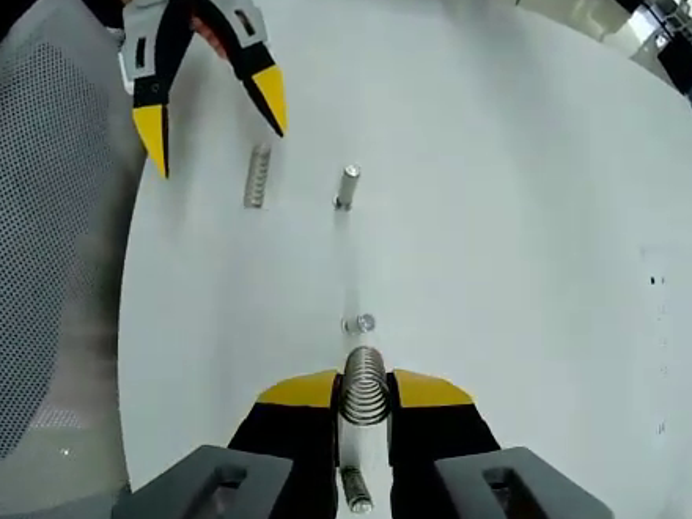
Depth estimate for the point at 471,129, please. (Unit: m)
0.306 m.
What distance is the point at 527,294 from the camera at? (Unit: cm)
26.8 cm.
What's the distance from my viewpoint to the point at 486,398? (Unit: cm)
24.1 cm.
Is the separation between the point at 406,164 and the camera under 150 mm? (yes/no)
No.
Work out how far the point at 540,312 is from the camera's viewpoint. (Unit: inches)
10.5 in.
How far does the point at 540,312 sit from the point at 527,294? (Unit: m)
0.022 m.
